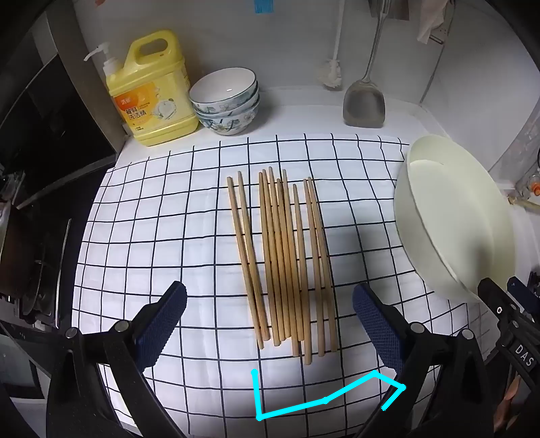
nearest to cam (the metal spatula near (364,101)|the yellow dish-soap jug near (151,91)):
the yellow dish-soap jug
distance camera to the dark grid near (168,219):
27.7 centimeters
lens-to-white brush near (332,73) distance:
31.2 centimeters
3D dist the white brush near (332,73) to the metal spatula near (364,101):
8.8 centimeters
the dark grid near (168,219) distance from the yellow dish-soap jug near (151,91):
21.6 centimeters
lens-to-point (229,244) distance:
25.9 centimeters
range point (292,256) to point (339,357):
13.8 centimeters
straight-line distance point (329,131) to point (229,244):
28.3 centimeters
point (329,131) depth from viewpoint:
35.7 centimeters
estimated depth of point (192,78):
30.6 centimeters
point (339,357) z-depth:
19.5 centimeters
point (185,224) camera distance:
27.4 centimeters
